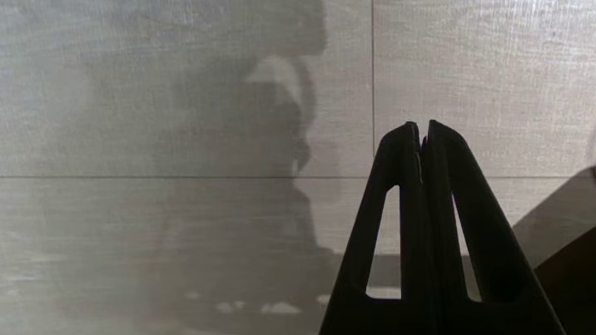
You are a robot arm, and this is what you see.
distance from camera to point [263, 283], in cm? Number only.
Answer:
52.1
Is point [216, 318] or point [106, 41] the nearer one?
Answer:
point [106, 41]
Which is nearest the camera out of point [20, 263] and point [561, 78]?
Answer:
point [561, 78]
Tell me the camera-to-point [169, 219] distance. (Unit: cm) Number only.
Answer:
50.7
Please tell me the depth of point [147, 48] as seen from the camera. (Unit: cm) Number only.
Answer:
44.5
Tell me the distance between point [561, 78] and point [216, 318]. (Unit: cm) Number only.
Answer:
38.7
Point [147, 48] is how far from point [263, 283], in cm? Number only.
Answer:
23.2
